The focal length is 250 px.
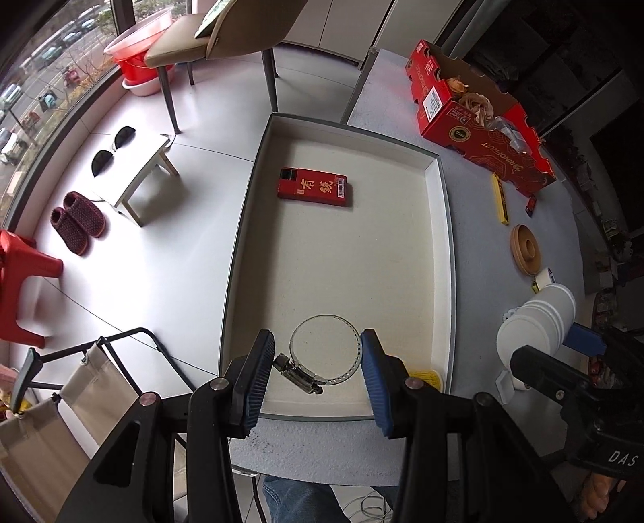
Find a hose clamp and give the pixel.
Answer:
[324, 352]

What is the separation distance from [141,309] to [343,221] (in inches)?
28.92

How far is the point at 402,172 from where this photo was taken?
274mm

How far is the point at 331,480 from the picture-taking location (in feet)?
0.603

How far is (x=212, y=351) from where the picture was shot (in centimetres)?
67.2

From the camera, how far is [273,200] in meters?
0.231

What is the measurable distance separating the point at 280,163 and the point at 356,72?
1.411 meters

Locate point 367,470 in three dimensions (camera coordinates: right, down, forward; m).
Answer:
(0.053, 0.202, 0.193)

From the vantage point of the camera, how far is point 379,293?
0.764 feet

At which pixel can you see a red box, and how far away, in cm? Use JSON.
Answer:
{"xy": [313, 186], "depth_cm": 23.1}

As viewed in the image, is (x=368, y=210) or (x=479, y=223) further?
(x=479, y=223)

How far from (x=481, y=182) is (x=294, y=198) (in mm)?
315

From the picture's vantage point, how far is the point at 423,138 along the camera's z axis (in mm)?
309

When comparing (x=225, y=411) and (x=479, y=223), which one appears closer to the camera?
(x=225, y=411)

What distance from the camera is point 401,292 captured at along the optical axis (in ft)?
0.782

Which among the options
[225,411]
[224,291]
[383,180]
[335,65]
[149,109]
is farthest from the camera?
[335,65]

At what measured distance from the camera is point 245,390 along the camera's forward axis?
0.074 meters

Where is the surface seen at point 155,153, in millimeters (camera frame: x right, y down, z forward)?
(-494, -373, 575)

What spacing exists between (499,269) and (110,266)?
1.050 meters
